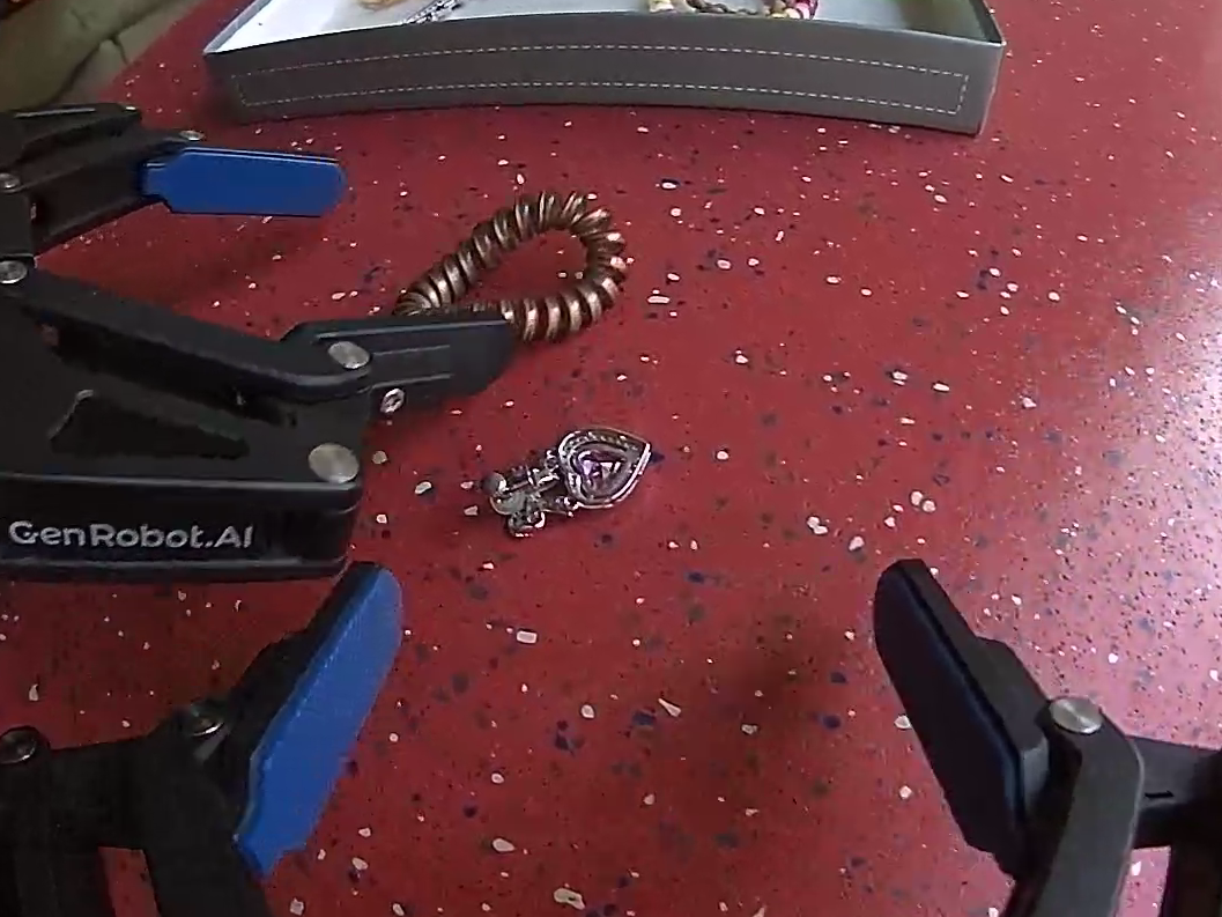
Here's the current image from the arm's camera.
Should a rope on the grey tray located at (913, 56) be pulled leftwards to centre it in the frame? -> Yes
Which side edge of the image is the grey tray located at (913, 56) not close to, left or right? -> Left
